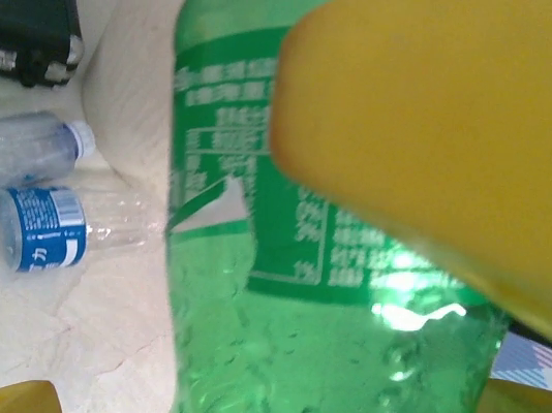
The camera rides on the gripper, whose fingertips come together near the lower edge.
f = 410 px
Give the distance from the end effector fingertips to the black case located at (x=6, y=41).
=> About 34.9 centimeters.
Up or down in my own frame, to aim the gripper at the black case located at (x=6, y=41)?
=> Up.
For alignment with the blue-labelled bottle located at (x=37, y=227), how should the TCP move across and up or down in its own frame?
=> 15.4 centimeters to the left and 3.7 centimeters down.
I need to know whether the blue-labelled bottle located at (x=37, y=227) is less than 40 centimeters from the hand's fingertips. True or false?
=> True.
